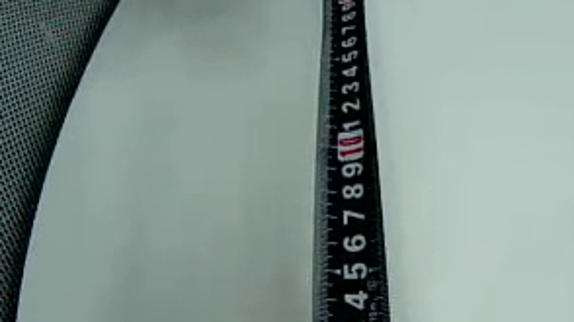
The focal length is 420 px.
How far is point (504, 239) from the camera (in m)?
0.15
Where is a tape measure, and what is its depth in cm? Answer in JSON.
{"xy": [354, 291], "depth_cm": 13.1}
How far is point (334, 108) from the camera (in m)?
0.17
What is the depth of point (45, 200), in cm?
17.7
